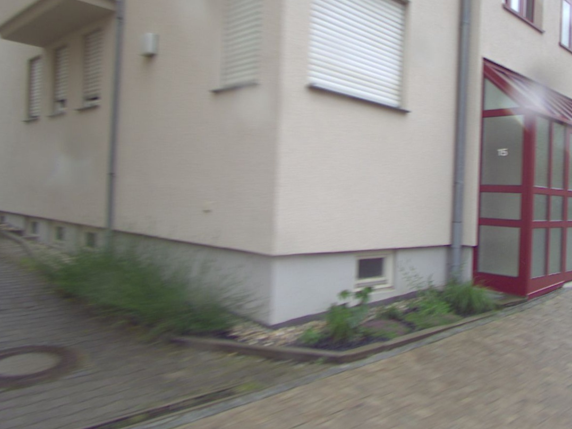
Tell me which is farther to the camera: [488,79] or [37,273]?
[488,79]

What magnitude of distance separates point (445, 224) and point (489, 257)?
0.71 metres

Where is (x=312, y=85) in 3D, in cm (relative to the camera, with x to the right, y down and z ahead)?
(26, -117, 495)

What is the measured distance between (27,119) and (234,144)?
6438mm

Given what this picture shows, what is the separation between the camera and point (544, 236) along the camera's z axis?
21.3 ft

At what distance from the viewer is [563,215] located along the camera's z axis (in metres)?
6.90

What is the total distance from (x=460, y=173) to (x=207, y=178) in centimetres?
323

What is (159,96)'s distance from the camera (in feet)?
20.8

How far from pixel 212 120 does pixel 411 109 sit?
2297 mm

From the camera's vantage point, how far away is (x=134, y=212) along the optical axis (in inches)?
266

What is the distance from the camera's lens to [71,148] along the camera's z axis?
831 centimetres

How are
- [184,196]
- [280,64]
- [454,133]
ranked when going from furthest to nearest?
[454,133], [184,196], [280,64]

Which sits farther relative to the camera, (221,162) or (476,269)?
(476,269)

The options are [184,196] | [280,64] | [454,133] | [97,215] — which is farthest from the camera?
[97,215]

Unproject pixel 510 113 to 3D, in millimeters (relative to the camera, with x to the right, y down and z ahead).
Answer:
(2865, -1235, 6493)

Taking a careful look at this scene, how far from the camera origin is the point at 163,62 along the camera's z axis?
6.27 meters

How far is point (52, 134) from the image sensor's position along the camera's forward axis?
8.95m

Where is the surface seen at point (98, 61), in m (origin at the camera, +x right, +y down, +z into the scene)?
(-2.70, -2.13, 7.78)

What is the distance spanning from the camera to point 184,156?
5.87 m

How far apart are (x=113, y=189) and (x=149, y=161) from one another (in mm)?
1001

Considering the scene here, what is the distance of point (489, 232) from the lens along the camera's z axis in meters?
6.62

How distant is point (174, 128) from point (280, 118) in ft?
5.94

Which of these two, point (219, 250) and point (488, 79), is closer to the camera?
point (219, 250)
